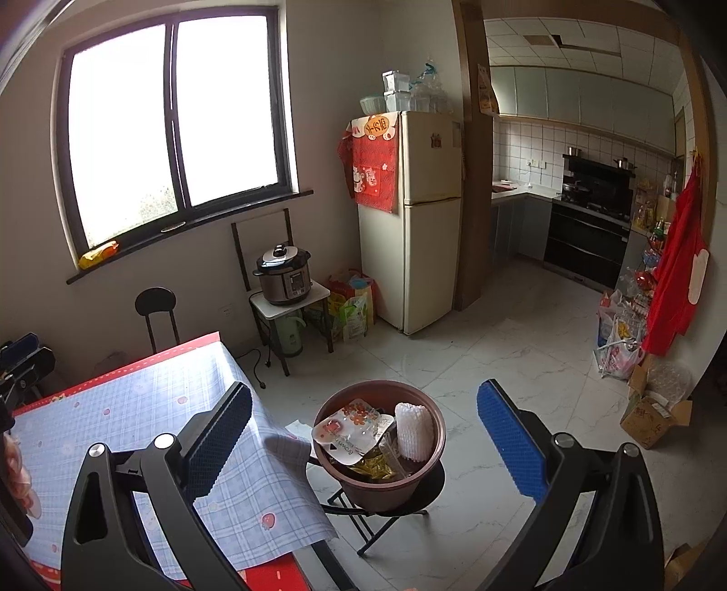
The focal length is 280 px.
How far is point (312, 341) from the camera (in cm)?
182.7
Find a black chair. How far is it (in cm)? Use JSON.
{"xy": [155, 301], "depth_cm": 99.0}
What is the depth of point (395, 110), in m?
1.20
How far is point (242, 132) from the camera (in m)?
1.35
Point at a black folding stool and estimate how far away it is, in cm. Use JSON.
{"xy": [386, 513], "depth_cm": 54.5}
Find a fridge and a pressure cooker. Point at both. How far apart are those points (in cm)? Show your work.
Fridge: pixel (418, 218), depth ≈ 143.2 cm
Pressure cooker: pixel (284, 272), depth ≈ 131.8 cm
Gap in the image plane ≈ 74.4 cm
Depth gap = 143.2 - 131.8 = 11.4 cm
Straight-line distance = sqrt(gap in the image plane^2 + depth gap^2) = sqrt(74.4^2 + 11.4^2) = 75.3 cm
